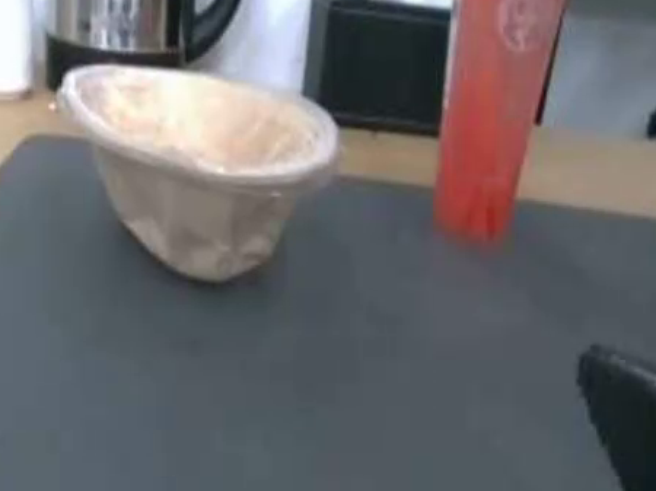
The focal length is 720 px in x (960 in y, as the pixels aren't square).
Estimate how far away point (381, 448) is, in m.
0.321
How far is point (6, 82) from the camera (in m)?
0.696
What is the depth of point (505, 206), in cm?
51.8
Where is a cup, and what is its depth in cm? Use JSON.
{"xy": [508, 13], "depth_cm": 46.4}
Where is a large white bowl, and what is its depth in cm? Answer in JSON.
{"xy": [172, 155], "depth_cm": 36.1}
